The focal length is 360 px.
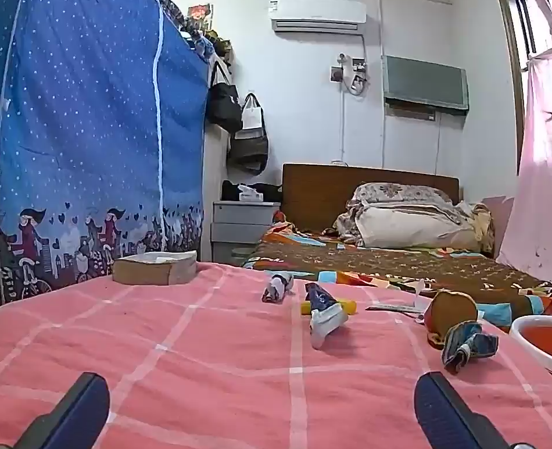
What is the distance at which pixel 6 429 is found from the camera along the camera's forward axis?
0.421 feet

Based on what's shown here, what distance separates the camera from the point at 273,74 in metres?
2.802

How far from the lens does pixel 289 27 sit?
2.711 meters

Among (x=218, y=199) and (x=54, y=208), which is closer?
(x=54, y=208)

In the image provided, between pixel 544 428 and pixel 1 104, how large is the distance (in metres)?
1.019

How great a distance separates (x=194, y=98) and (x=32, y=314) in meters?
1.748

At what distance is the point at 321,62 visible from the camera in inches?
108.40

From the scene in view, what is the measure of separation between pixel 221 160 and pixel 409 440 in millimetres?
2559

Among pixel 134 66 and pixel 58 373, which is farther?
pixel 134 66

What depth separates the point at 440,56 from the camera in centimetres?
263.4

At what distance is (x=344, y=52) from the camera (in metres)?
2.726

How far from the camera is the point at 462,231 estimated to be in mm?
2107

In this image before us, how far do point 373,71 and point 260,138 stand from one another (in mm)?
1109

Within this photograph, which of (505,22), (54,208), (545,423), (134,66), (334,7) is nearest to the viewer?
(545,423)

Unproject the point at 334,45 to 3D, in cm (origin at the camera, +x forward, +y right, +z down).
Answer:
(272.9, 50.4, -152.3)

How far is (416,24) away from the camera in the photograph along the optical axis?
8.662ft

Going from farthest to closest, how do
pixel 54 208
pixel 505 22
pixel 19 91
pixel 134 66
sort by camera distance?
pixel 505 22 > pixel 134 66 > pixel 54 208 > pixel 19 91

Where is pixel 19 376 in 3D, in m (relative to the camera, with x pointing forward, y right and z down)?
(0.176, -0.171, 0.095)

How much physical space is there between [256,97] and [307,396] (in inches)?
113.02

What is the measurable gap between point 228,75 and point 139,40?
146.0 centimetres

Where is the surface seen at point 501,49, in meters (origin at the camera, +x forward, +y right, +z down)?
(1.843, 1.509, -1.234)

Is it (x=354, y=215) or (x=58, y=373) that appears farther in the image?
(x=354, y=215)

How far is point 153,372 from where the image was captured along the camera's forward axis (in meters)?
0.213
